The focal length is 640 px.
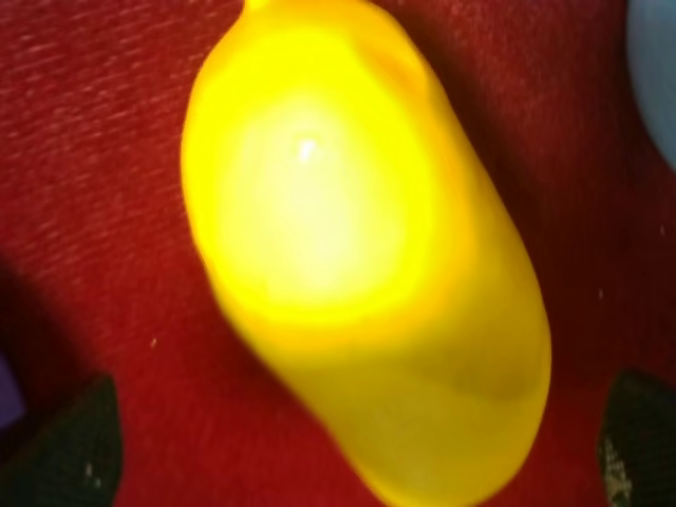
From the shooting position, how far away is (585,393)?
0.203 m

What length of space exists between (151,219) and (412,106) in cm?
7.7

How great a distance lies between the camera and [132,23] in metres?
0.148

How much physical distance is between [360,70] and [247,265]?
4.3 centimetres

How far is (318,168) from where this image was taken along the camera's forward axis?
11.9cm

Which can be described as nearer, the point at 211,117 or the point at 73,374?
the point at 211,117

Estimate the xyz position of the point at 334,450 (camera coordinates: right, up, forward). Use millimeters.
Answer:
(-1, -61, 198)

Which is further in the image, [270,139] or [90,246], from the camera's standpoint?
[90,246]

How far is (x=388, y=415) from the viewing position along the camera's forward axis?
5.44 inches

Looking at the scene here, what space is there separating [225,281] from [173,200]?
0.138 ft

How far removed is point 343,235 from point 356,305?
15mm

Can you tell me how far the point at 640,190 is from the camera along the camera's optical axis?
0.180 m

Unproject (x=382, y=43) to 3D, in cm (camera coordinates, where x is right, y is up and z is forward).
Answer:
(0.9, 4.1, 12.6)

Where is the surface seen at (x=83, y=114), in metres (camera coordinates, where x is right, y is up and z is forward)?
(-0.060, 0.032, 0.153)

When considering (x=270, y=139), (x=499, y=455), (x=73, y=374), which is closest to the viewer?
(x=270, y=139)

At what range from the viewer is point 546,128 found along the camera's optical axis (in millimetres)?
170

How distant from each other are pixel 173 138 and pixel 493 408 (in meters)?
0.098

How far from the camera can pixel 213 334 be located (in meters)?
0.178

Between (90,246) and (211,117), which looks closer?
(211,117)

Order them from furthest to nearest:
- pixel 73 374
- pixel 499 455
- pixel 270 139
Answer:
pixel 73 374 → pixel 499 455 → pixel 270 139

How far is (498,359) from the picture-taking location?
0.447 ft

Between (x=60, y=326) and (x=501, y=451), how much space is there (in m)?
0.115

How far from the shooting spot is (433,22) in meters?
0.156
